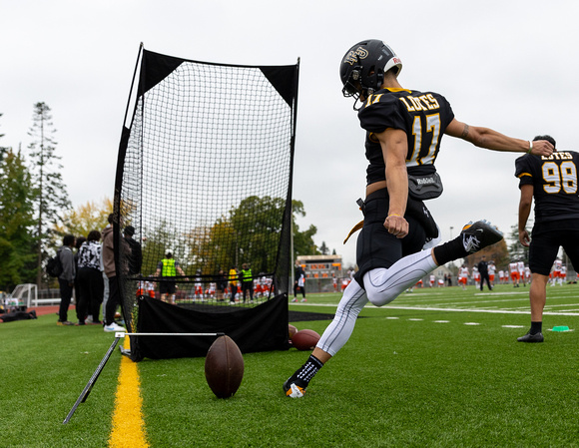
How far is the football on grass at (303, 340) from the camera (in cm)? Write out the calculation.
Opposite edges: (291, 338), (320, 338)
Physical size ≈ 30.7 cm
Size in the image = 320 - 291 = 29 px
Focal length ≈ 510 px
Depth = focal length · physical size / size in the image = 510 · 30.7 / 29 = 539.9 cm
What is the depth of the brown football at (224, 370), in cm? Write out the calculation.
Opposite edges: (224, 335), (224, 398)
Physical size ≈ 40.3 cm
Size in the image = 398 - 335 = 63 px
Depth = focal length · physical size / size in the image = 510 · 40.3 / 63 = 326.2 cm
